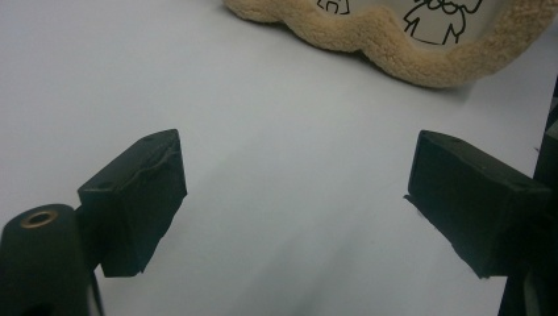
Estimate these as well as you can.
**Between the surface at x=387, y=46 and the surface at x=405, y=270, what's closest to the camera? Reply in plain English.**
Of the surface at x=387, y=46 and the surface at x=405, y=270, the shallower in depth is the surface at x=405, y=270.

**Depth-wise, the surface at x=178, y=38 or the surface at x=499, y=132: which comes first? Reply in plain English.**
Comparing the surface at x=178, y=38 with the surface at x=499, y=132, the nearer to the camera is the surface at x=499, y=132.

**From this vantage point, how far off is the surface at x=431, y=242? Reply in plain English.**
The distance between the lens and the surface at x=431, y=242 is 14.9 cm.

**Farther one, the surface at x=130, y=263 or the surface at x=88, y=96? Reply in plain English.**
Of the two, the surface at x=130, y=263 and the surface at x=88, y=96, the farther is the surface at x=88, y=96.

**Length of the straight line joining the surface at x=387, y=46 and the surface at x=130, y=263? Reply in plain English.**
The surface at x=130, y=263 lies at a distance from the surface at x=387, y=46 of about 23.6 cm.

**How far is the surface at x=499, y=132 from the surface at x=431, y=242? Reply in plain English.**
The estimated distance from the surface at x=431, y=242 to the surface at x=499, y=132 is 11.7 cm.

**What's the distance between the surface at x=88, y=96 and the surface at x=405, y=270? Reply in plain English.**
The segment joining the surface at x=88, y=96 and the surface at x=405, y=270 has a length of 24.0 cm.

